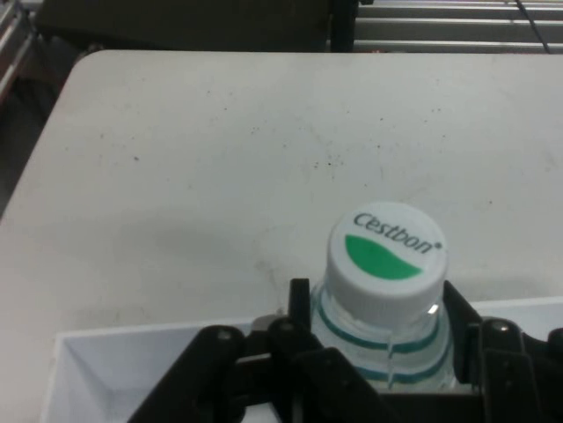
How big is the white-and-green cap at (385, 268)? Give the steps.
Actual span: about 3.7 cm
Edges: (374, 324), (398, 204)
Span in the image = sqrt((398 - 374)^2 + (324 - 204)^2) = 122 px
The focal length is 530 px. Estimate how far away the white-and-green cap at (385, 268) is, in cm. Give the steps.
Depth = focal length * actual span / span in the image = 530 * 3.7 / 122 = 16.1 cm
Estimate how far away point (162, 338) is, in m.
0.261
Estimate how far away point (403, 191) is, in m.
0.398
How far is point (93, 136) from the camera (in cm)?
45.0
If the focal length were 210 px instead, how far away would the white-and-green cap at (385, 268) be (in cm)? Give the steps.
Depth = focal length * actual span / span in the image = 210 * 3.7 / 122 = 6.4 cm
